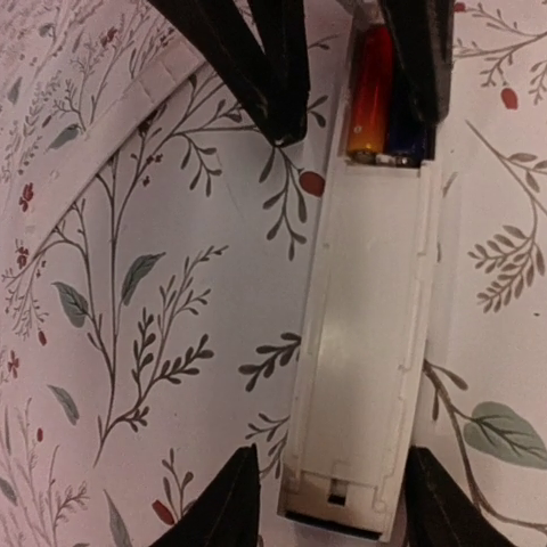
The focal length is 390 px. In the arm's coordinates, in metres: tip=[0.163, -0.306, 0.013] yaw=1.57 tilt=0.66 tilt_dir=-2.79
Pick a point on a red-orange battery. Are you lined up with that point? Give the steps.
Red-orange battery: at (374, 82)
Spot straight below the gripper: (333, 464)
Error right in the picture ≈ 0.015 m
Error up in the picture ≈ 0.100 m
Picture right, in the arm's axes = (cos(yaw), sin(yaw)) = (cos(1.57), sin(1.57)) = (0.001, 1.000)
Picture up, in the arm's axes = (-sin(yaw), cos(yaw)) = (-1.000, 0.001)
Move = error right × picture right + error up × picture up = 0.015 × (0.001, 1.000) + 0.100 × (-1.000, 0.001) = (-0.100, 0.015) m
Target = tip + move = (0.163, -0.306) + (-0.100, 0.015) = (0.063, -0.291) m
Distance to move = √((-0.100)² + 0.015²) = 0.101 m
Lined up (within 0.02 m)? 0.101 ≥ 0.02, so no
